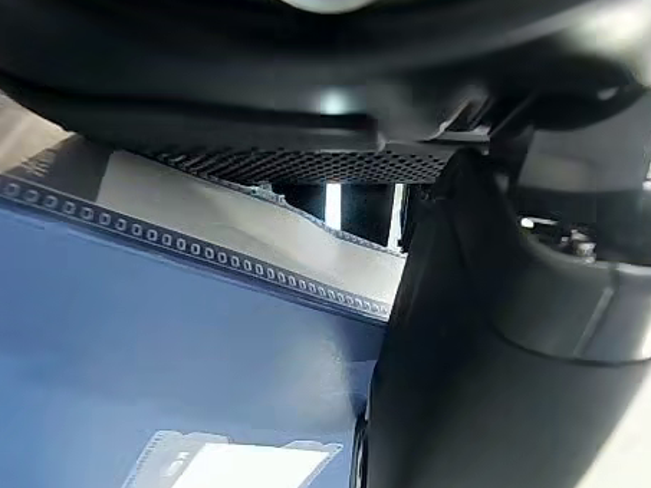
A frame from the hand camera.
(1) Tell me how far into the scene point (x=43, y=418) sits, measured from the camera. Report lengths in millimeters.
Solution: 96 mm.
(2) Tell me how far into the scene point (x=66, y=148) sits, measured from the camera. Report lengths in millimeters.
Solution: 80 mm.
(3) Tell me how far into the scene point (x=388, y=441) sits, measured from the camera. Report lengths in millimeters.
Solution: 75 mm.
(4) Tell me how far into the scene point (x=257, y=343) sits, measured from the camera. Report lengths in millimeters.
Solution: 86 mm.
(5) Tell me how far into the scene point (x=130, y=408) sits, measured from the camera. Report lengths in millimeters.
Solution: 96 mm.
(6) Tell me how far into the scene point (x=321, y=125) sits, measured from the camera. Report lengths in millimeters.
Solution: 59 mm.
